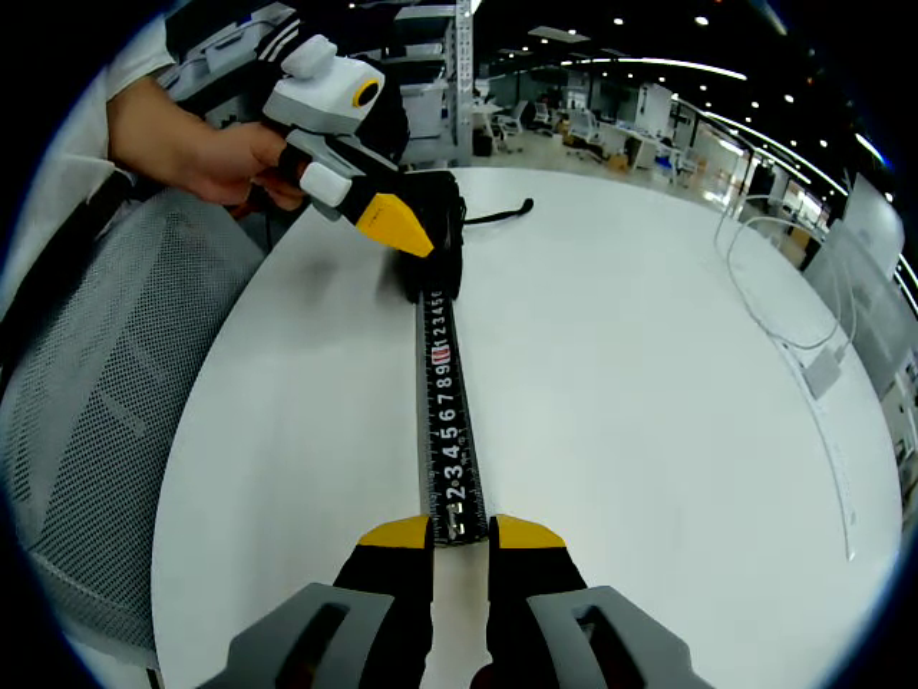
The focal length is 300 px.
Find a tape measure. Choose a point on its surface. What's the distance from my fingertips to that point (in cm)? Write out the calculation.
Where the fingertips would meet: pixel (471, 504), depth: about 12.5 cm
Tape measure: pixel (448, 445), depth: about 13.2 cm
Ahead = object depth - fingertip depth = 13.2 - 12.5 = 0.7 cm
Right of the fingertips: about -1.1 cm
Down from the fingertips: about -2.6 cm
Distance = sqrt(ahead^2 + right^2 + down^2) = sqrt(0.7^2 + (-1.1)^2 + (-2.6)^2) = 2.9 cm
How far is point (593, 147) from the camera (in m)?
3.230
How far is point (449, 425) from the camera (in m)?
0.141
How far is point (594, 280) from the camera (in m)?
0.240
